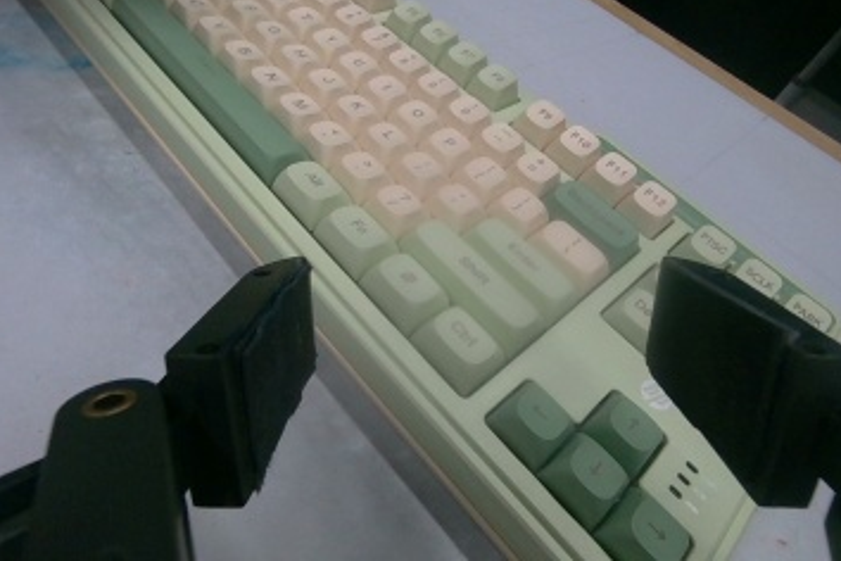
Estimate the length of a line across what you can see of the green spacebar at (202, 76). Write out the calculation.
Physical size ≈ 1.6 cm
Edges: (186, 92), (217, 63)
Size in the image = √((217 - 186)² + (92 - 63)²) = 42 px
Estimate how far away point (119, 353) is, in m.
0.144
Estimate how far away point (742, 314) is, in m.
0.076
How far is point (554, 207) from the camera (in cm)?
18.9
